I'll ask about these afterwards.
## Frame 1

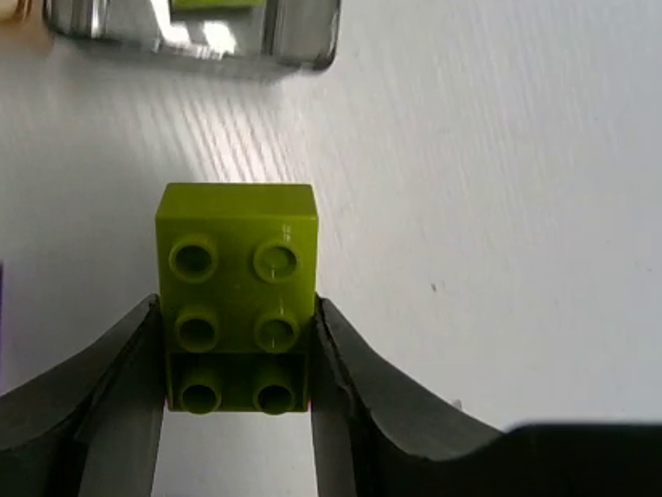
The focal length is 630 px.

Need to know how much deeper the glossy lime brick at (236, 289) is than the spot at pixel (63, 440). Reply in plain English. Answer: Taking the spot at pixel (63, 440) as the reference, the glossy lime brick at (236, 289) is farther away by 5.7 cm.
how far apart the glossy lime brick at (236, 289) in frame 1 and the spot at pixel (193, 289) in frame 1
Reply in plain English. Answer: The actual distance between the glossy lime brick at (236, 289) in frame 1 and the spot at pixel (193, 289) in frame 1 is close to 0.9 cm.
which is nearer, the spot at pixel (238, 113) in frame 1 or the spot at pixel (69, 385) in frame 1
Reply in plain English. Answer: Measured from the camera, the closer of the spot at pixel (238, 113) in frame 1 and the spot at pixel (69, 385) in frame 1 is the spot at pixel (69, 385) in frame 1.
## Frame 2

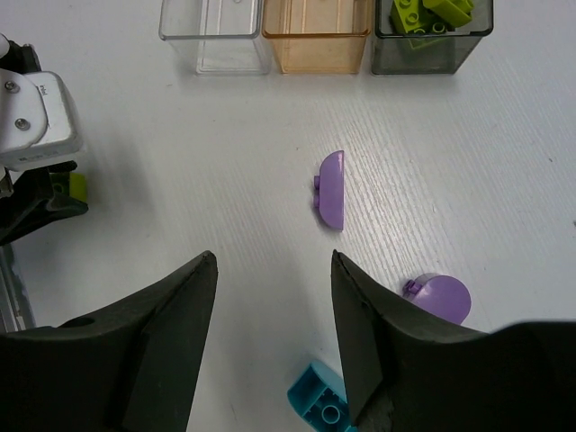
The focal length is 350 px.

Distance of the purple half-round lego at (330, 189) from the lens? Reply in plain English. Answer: The photo places the purple half-round lego at (330, 189) at a depth of 27.8 cm.
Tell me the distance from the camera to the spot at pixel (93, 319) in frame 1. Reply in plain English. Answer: Relative to the camera, the spot at pixel (93, 319) in frame 1 sits at a depth of 23.4 cm.
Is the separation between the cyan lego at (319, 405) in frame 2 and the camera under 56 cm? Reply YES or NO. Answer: YES
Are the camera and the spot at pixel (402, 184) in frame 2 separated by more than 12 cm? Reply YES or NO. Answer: YES
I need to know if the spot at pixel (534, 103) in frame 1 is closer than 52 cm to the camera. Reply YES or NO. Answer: YES
